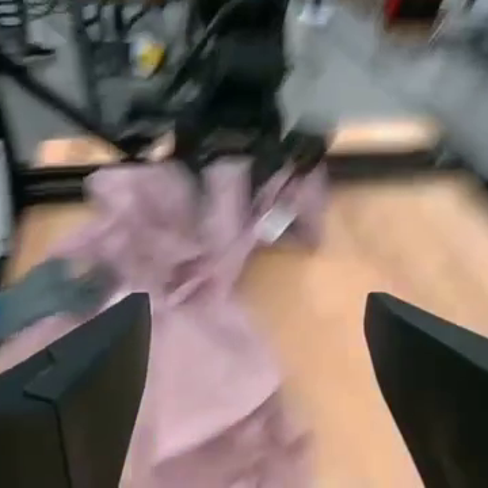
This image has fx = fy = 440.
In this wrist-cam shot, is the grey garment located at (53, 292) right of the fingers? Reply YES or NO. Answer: NO
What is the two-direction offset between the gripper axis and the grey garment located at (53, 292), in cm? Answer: left: 18.8 cm, down: 16.0 cm
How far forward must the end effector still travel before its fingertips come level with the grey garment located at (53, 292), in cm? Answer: 33.0 cm
